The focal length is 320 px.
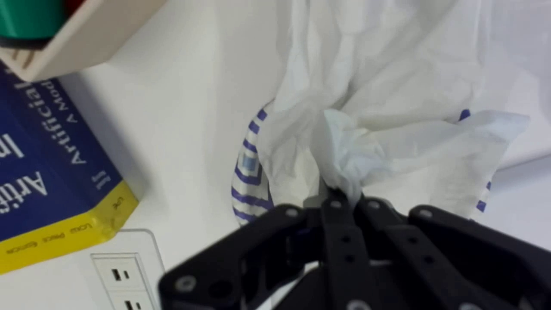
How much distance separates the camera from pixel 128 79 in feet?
0.66

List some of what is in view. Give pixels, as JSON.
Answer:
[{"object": "white plate", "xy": [246, 198]}]

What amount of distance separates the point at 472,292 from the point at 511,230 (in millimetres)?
199

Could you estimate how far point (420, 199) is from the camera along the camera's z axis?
0.18m

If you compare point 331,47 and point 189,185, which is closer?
point 331,47

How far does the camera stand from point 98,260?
0.26 metres

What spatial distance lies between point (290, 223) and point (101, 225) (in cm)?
14.4

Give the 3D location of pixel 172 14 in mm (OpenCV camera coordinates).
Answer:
(-61, -81, 181)

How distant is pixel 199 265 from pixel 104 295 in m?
0.25

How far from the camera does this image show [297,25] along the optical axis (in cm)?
16.7

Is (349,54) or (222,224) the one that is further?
(222,224)

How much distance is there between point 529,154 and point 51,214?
0.30 m

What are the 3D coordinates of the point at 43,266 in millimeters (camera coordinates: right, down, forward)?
(-203, 95, 274)

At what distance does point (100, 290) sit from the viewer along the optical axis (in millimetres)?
279

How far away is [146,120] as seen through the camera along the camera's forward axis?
211 millimetres

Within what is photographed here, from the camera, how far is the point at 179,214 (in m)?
0.24

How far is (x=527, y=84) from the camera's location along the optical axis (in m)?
0.18

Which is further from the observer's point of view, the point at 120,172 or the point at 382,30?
the point at 120,172
